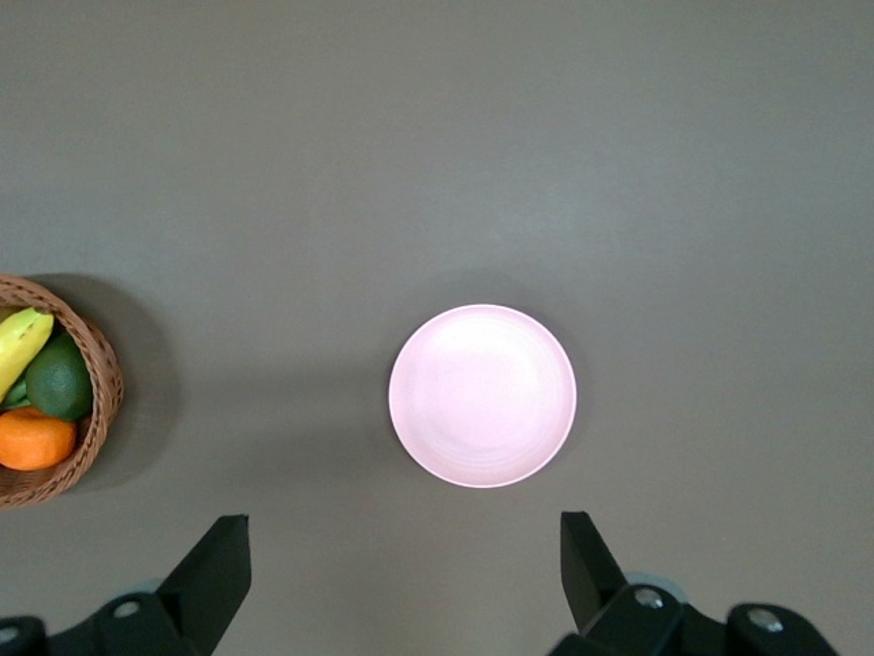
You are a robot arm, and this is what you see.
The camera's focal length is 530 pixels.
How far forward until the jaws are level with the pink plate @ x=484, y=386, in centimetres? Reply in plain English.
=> That'd be 41.0 cm.
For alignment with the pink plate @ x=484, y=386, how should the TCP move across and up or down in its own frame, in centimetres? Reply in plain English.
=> The gripper should go 6.2 cm to the right and 4.9 cm down.
